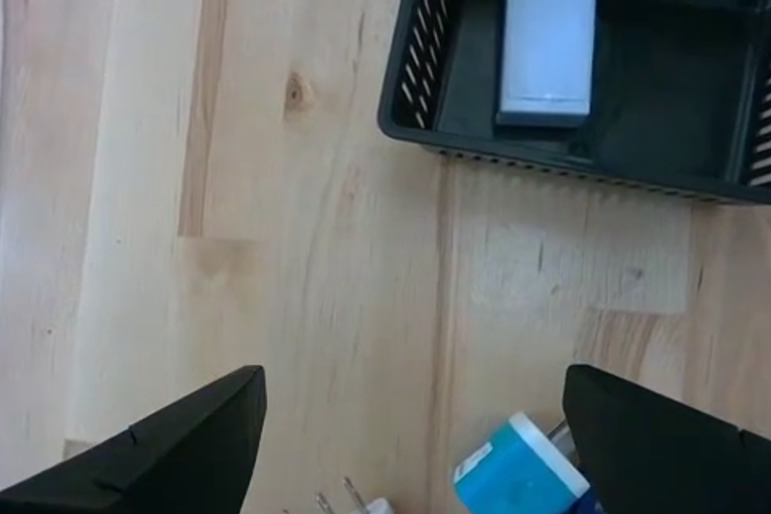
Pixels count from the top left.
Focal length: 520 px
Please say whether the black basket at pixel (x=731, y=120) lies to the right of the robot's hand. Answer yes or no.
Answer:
Yes.
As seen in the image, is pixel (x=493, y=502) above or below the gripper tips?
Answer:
Below.
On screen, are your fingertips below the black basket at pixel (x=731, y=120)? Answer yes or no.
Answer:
Yes.
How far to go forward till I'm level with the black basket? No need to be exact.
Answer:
13 cm.
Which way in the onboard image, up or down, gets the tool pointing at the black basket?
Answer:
Up.
